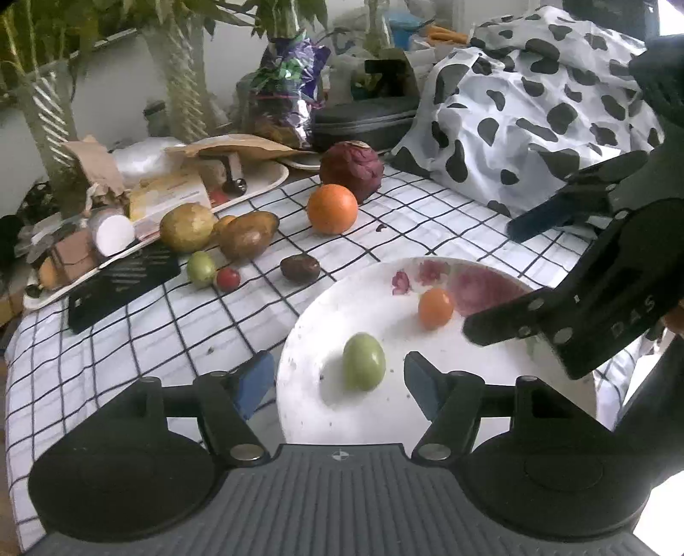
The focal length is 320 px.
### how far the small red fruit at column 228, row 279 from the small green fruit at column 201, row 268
29 mm

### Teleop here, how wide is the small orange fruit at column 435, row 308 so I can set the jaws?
27 mm

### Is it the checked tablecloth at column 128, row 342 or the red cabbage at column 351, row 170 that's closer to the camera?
the checked tablecloth

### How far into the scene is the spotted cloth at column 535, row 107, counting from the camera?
404 mm

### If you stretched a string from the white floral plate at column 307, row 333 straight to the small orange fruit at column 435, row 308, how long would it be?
89 mm

